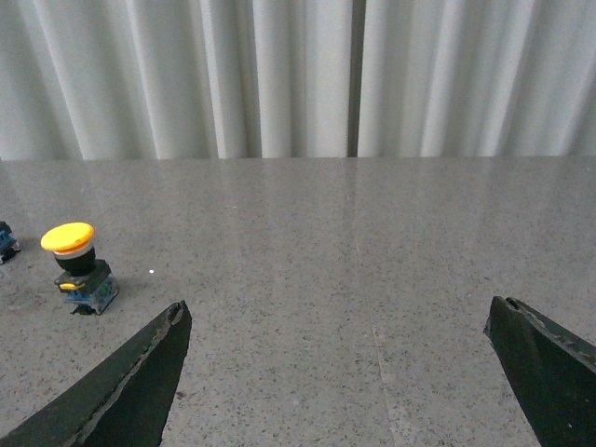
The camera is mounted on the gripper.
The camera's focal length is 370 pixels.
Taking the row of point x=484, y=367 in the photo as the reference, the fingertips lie above it.
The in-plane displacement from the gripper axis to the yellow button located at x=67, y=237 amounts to 19.7 centimetres to the left and 8.7 centimetres down.
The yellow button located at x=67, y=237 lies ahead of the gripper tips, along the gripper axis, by 17.9 centimetres.
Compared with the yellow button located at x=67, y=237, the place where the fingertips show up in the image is lower.
